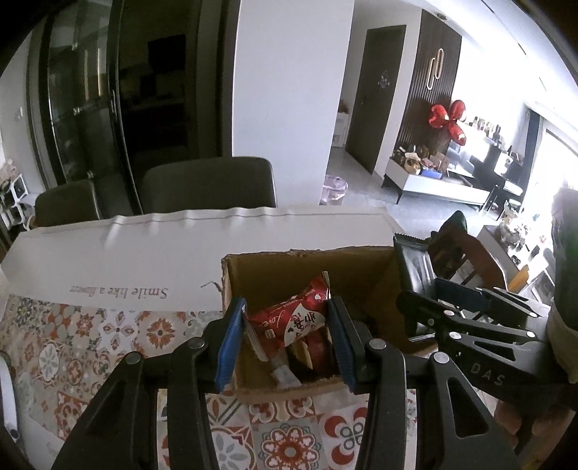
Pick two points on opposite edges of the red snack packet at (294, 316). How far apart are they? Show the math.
True size: about 4.4 cm
Edge pixels: (250, 339), (325, 301)
Size in the image = sqrt((325 - 250)^2 + (339 - 301)^2) = 84 px
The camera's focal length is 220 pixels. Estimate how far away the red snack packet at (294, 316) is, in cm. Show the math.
Distance = focal length * true size / size in the image = 220 * 4.4 / 84 = 11.5 cm
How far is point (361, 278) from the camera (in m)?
0.304
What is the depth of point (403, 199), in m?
2.242
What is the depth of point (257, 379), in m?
0.262
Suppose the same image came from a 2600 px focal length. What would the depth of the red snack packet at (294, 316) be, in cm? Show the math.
Distance = focal length * true size / size in the image = 2600 * 4.4 / 84 = 136.2 cm
